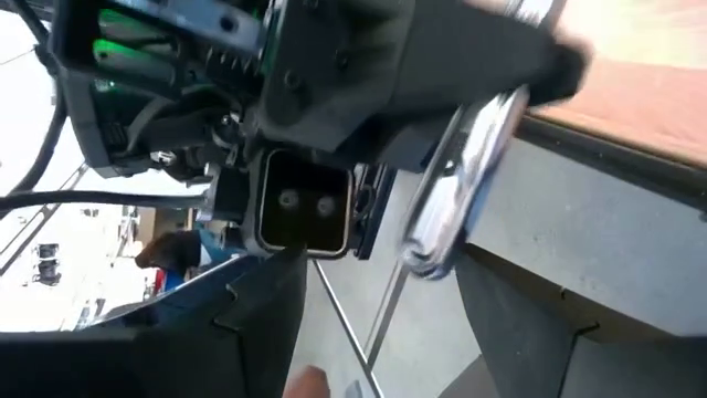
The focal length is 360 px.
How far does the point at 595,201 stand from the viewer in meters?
0.270

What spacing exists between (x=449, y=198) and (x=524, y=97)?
3.0 cm

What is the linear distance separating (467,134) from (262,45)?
7.2 centimetres

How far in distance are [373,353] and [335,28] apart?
2.285 m

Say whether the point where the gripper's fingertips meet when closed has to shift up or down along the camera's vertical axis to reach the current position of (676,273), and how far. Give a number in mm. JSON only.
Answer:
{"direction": "down", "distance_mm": 30}

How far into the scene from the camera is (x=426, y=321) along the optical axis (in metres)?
1.731

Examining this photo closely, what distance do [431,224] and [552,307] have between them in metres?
0.035

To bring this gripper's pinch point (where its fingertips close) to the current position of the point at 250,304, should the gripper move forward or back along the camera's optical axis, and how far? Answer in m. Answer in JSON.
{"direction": "back", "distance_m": 0.043}

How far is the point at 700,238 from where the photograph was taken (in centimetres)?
21.3

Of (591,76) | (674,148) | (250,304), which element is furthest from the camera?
(591,76)

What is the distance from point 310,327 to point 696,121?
3244 mm

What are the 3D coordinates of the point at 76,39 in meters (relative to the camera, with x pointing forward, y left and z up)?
(0.104, 0.081, 0.046)

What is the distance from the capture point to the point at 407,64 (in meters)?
0.094

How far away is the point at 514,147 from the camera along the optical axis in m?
0.343

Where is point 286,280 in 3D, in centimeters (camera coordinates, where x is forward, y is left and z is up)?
(8.1, 1.5, -1.9)

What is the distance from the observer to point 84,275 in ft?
15.260

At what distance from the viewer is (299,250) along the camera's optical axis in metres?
0.098

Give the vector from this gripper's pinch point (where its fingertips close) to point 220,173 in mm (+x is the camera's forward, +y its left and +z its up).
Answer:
(37, 64, 28)

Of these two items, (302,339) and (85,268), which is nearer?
(302,339)

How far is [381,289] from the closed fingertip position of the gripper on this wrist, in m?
2.118

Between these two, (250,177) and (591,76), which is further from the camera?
(591,76)

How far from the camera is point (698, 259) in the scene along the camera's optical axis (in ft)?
0.702

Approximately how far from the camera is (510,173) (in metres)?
0.345

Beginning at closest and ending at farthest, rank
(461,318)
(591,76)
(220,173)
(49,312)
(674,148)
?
(220,173) → (674,148) → (591,76) → (461,318) → (49,312)

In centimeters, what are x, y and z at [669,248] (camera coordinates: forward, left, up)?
(22.6, -20.2, -3.3)

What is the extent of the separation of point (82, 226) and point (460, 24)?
18.870ft

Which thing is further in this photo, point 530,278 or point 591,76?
point 591,76
